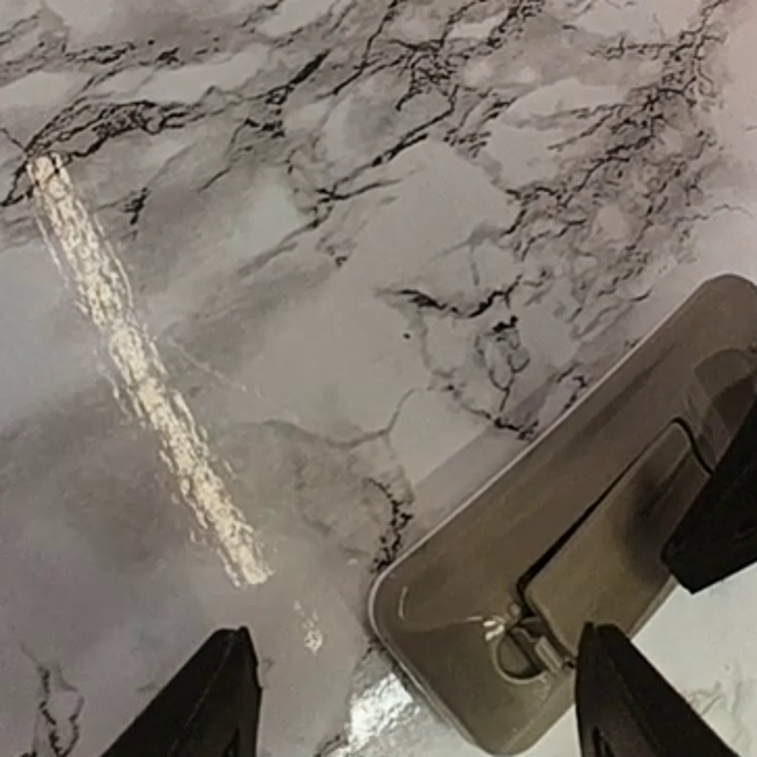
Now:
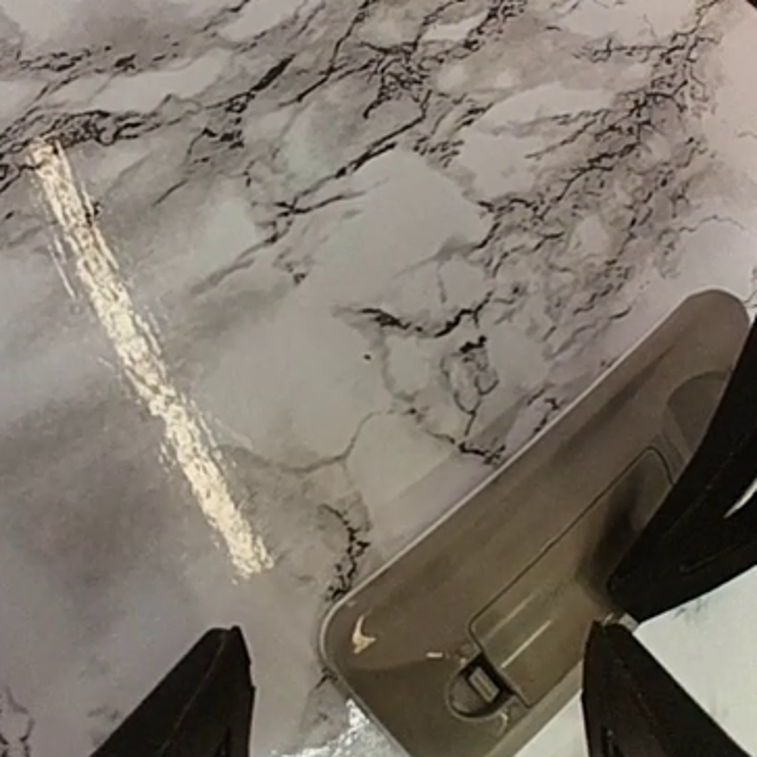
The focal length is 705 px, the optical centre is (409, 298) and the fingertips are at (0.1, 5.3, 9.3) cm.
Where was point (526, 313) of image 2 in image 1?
[554, 295]
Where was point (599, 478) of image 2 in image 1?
[629, 450]
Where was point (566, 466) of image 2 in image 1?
[598, 438]
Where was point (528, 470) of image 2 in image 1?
[561, 443]
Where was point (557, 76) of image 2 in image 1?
[575, 72]
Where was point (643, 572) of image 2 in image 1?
[698, 539]
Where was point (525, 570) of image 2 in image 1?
[563, 537]
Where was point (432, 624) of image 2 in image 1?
[476, 589]
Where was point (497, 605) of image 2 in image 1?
[538, 570]
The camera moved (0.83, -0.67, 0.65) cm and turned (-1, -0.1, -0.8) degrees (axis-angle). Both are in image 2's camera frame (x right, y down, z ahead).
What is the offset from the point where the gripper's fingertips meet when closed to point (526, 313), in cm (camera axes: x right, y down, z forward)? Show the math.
Match in image 1: (554, 295)
Lens distortion: small
Without the rotation = (554, 295) rotated by (1, 0.1, 0.8) degrees = (555, 285)
Shift in x = 555 - 526 = 29 px
Pixels from centre = 555 - 409 = 146 px
Depth = (focal length * move right - pixels from centre * move ahead) / shift = (705 * 0.83 - 146 * 0.65) / 29 = (585.15 - 94.9) / 29 = 490.25 / 29 = 16.9 cm
Right of the camera = (x - centre x) * depth / focal length = (526 - 409) * 16.9 / 705 = 2.8 cm
Down from the camera = (y - centre y) * depth / focal length = (313 - 298) * 16.9 / 705 = 0.4 cm
From the fingertips = (right, down, depth) - fingertips = (2.8, 0.4, 16.9) - (0.1, 5.3, 9.3) = (2.7, -4.9, 7.6) cm
Is that point where the fingertips would close? no
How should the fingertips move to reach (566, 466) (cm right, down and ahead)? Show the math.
Match in image 1: (598, 438)
Lens distortion: small
Without the rotation = (598, 438) rotated by (1, 0.1, 0.8) degrees = (597, 428)
Shift in y = 428 - 466 = -38 px
Pixels from centre = 428 - 298 = 130 px
Depth = (focal length * move down - pixels from centre * move ahead) / shift = (705 * (-0.67) - 130 * 0.65) / (-38) = (-472.35 - 84.5) / (-38) = -556.85 / (-38) = 14.7 cm
Right of the camera: about 3.4 cm
Down from the camera: about 3.6 cm
From the fingertips = (right, down, depth) - fingertips = (3.4, 3.6, 14.7) - (0.1, 5.3, 9.3) = (3.3, -1.7, 5.4) cm
Is that point where the fingertips would close? no
